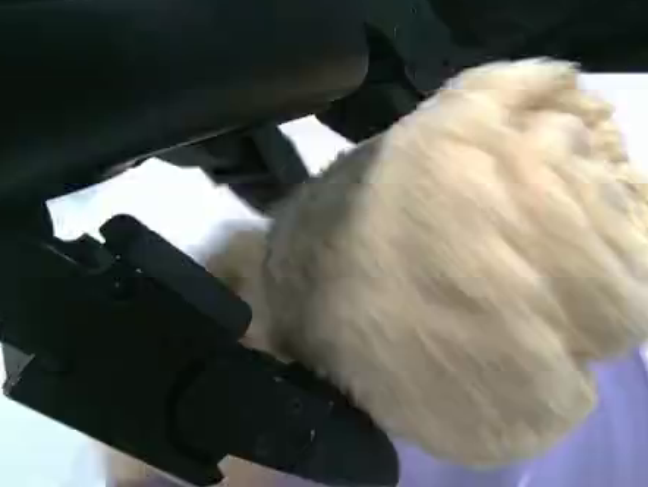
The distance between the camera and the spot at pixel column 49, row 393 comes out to 0.09m.
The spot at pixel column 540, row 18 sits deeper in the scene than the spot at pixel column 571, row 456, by 0.53m.
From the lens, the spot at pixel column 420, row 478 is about 0.20m away.
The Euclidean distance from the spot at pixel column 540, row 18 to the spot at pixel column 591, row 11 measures 0.06m.
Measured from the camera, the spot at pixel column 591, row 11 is 0.71m away.
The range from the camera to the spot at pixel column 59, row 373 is 0.09m.
